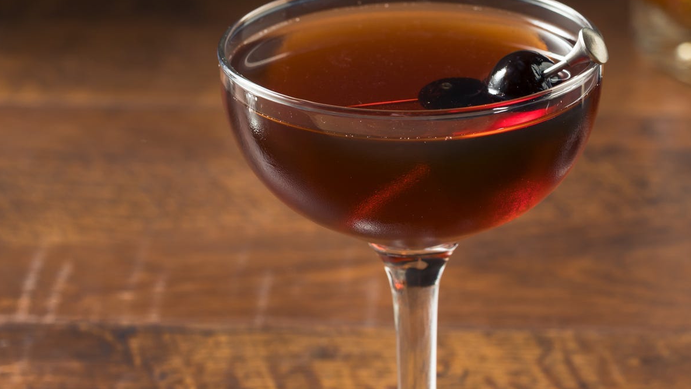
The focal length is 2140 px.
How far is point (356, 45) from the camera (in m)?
0.53
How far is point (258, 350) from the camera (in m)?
0.62
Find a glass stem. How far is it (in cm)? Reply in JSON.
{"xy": [415, 358], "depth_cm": 54.5}
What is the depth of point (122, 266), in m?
0.67
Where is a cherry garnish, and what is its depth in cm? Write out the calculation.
Pixel: (504, 78)
Edge pixels: (351, 106), (606, 48)
Apparent size = sqrt((606 - 351)**2 + (106 - 48)**2) = 262 px
Physical size ~ 6.1 cm
Depth = focal length * physical size / apparent size = 2140 * 6.1 / 262 = 49.8 cm
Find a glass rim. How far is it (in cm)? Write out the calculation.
Pixel: (404, 113)
Edge pixels: (218, 57), (593, 61)
Apparent size = sqrt((593 - 218)**2 + (61 - 57)**2) = 375 px
Physical size ~ 8.7 cm
Depth = focal length * physical size / apparent size = 2140 * 8.7 / 375 = 49.6 cm
